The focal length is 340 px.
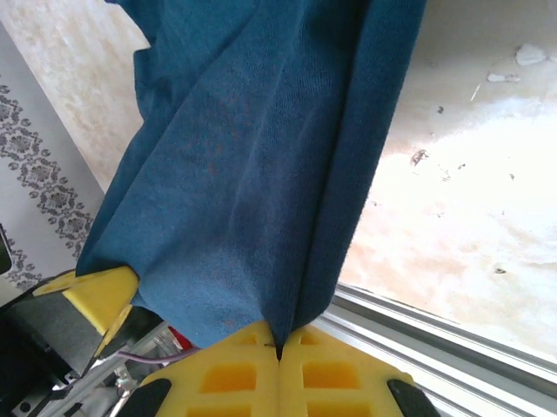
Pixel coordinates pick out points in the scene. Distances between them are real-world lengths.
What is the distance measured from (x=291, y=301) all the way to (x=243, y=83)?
117 millimetres

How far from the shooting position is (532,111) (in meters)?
0.117

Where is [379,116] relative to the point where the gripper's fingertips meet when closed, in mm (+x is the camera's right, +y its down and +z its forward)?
(28, -63, 4)

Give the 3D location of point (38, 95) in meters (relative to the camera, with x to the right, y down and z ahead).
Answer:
(-0.436, -0.211, 0.614)

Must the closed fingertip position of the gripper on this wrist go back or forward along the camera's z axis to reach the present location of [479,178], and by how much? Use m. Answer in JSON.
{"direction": "forward", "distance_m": 0.049}

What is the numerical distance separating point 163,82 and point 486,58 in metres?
0.197

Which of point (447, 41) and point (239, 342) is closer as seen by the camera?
point (239, 342)

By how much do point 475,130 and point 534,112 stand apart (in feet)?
0.066

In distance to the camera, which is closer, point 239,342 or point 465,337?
point 239,342

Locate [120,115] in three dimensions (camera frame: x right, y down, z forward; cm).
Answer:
(-18.0, -11.0, 38.7)

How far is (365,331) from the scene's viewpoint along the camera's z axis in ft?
0.871

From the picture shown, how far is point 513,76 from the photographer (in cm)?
11.5

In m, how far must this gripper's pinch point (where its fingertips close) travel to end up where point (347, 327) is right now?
0.207

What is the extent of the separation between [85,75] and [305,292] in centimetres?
42.1

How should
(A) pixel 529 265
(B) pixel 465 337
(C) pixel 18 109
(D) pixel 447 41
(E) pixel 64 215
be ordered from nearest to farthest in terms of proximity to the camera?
(D) pixel 447 41, (A) pixel 529 265, (B) pixel 465 337, (C) pixel 18 109, (E) pixel 64 215

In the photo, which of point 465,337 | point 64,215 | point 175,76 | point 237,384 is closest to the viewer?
point 237,384

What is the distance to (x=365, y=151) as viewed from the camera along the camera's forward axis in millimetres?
97

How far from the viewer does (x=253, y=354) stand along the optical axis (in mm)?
73

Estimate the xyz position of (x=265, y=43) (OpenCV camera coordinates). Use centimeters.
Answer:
(-0.6, -7.6, 15.3)

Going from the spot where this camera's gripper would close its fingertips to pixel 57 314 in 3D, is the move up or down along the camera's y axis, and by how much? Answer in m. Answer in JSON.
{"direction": "down", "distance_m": 0.026}

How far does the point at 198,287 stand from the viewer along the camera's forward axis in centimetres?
17.0

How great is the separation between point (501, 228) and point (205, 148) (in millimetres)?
149

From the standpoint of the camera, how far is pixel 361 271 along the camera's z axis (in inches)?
9.10

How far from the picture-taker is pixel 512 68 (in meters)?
0.114

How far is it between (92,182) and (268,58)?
0.662 metres

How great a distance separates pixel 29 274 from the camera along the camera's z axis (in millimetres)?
644

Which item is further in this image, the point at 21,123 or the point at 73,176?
the point at 73,176
